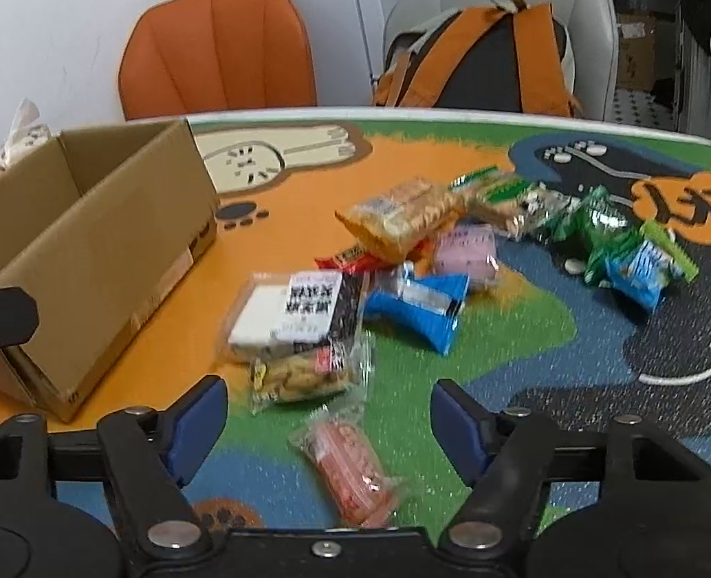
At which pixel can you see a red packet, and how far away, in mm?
[353,464], 201 mm

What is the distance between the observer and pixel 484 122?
489mm

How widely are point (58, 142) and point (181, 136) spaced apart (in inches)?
6.00

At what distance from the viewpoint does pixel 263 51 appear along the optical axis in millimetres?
1064

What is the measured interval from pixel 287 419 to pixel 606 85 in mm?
697

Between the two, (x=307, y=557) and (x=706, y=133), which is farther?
(x=706, y=133)

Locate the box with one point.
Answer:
(119, 250)

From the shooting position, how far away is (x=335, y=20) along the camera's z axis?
108.2cm

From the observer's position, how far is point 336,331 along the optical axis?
0.26 metres

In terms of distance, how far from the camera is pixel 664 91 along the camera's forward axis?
2.22 metres

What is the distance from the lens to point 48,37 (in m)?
0.85

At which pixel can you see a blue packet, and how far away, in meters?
(422, 302), 0.265 meters

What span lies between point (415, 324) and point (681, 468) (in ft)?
0.64

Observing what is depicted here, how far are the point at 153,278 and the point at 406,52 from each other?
2.237ft

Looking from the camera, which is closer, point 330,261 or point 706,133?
point 330,261

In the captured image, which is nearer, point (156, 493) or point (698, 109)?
point (156, 493)

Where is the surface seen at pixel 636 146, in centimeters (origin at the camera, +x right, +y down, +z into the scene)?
(26.1, -12.6, 41.0)

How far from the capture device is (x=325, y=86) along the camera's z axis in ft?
3.93

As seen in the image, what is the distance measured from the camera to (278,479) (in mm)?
219

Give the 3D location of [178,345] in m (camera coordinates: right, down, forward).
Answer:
(-0.107, 0.035, 0.299)
